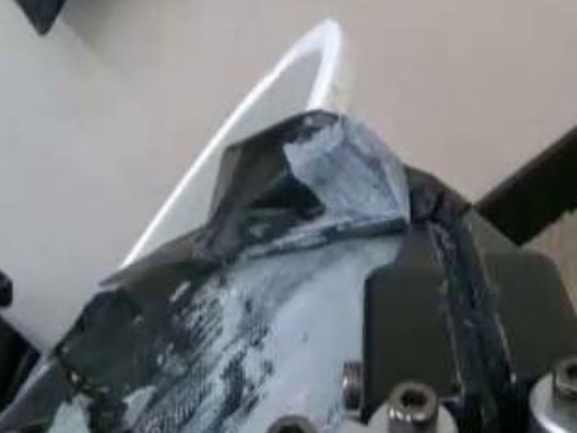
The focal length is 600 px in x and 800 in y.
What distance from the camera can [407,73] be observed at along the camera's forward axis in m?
0.516

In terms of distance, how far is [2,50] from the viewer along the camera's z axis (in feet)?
2.157

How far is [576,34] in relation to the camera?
450 mm

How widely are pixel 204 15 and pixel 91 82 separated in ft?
0.489

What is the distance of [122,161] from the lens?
67.8 centimetres

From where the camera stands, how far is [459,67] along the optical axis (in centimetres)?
49.7

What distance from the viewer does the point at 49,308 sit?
0.853 m

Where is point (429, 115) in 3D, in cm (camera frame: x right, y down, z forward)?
(12.8, -6.8, 52.8)

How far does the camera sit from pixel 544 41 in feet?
1.513

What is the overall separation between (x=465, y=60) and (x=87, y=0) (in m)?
0.351

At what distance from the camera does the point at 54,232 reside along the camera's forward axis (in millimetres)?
773

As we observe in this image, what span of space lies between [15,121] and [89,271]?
0.163 meters

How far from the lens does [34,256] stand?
80.8cm

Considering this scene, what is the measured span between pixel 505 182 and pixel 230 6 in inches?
10.82

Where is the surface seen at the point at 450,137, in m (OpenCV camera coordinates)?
(0.148, -0.054, 0.532)

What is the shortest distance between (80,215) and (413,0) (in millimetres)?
448

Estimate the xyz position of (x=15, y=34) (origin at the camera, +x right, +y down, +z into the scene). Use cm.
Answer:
(-26.6, -13.5, 64.1)
